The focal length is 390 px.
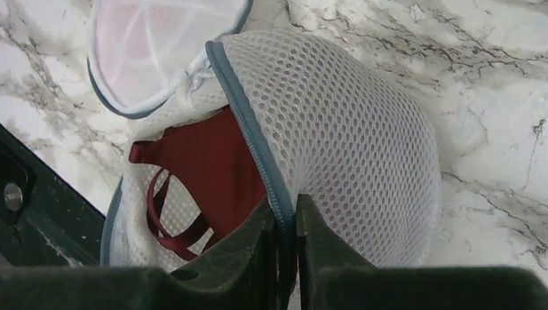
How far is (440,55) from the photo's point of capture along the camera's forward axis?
0.229m

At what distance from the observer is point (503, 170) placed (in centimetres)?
21.7

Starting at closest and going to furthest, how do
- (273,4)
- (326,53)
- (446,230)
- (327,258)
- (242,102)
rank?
(327,258) < (242,102) < (326,53) < (446,230) < (273,4)

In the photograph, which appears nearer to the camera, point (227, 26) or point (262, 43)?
point (262, 43)

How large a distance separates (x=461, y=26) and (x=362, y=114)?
11.8 cm

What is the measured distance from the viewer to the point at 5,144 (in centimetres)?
43.4

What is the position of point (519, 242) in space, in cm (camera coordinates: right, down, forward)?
(14.5, 5.2, 21.6)

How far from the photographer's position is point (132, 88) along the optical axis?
282mm

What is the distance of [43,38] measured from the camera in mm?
395

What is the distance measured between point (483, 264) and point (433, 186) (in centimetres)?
7.1

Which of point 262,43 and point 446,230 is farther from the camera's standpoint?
point 446,230

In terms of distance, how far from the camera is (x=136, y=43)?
27.3 centimetres

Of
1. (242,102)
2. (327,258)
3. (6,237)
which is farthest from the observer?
(6,237)

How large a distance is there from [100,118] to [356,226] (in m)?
0.291

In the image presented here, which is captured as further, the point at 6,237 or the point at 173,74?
the point at 6,237

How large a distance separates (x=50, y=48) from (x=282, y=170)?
0.364 meters

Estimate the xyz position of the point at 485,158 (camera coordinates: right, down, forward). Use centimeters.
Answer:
(12.7, 0.2, 22.1)

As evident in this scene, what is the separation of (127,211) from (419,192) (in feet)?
0.515

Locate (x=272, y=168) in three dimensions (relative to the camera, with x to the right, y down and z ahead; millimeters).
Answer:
(0, 4, 120)

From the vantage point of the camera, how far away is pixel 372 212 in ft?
0.527

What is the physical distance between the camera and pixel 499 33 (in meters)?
0.212

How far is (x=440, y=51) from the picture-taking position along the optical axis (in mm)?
228

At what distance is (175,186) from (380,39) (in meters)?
0.158
